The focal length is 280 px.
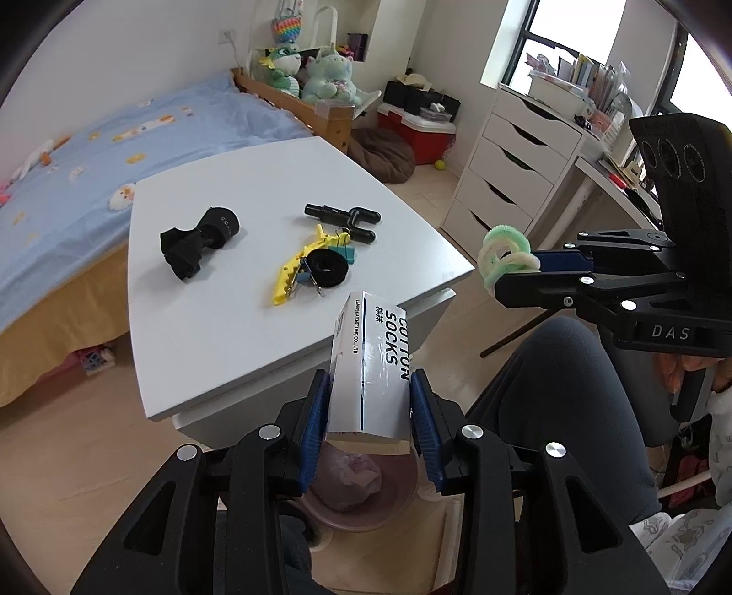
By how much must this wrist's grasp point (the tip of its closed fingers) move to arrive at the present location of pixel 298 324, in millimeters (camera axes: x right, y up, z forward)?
(-56, 24, 88)

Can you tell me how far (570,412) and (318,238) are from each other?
30.3 cm

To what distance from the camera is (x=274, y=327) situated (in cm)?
21.2

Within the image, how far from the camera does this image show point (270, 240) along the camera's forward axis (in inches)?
10.51

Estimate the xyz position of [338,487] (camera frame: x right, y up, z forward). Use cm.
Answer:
(-6.3, -36.2, 49.4)

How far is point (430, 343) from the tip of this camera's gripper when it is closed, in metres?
0.72

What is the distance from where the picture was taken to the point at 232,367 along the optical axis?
18.5 centimetres

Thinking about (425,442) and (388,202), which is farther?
(388,202)

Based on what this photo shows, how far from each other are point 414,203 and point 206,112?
1.00 m

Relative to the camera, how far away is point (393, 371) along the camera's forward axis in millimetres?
111

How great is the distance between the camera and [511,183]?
2.663 ft

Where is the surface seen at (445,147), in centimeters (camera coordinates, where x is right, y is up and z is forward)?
(47.0, 100.7, 149.4)

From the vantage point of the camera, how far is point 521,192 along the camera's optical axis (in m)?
0.79

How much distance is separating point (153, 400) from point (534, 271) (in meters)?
0.26

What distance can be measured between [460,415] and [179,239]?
259mm

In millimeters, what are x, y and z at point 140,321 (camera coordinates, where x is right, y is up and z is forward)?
(-198, -10, 185)

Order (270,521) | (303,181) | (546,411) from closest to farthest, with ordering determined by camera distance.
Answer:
(270,521) < (546,411) < (303,181)

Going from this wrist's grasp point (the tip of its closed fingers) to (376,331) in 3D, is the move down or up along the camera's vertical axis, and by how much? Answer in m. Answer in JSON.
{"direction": "up", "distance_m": 0.026}

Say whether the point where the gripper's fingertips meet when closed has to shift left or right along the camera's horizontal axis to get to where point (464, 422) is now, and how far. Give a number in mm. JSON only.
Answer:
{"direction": "right", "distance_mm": 31}

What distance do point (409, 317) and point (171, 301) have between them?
9.34 inches

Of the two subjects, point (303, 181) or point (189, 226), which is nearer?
point (189, 226)

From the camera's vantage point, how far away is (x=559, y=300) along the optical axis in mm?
110

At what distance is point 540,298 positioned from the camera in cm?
11.7

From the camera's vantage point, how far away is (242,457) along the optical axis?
0.209ft

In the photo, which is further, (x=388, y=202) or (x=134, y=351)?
(x=388, y=202)

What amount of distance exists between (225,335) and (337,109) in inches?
18.61

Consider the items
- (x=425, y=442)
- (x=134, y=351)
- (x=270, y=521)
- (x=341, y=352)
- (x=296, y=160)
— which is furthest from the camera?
(x=296, y=160)
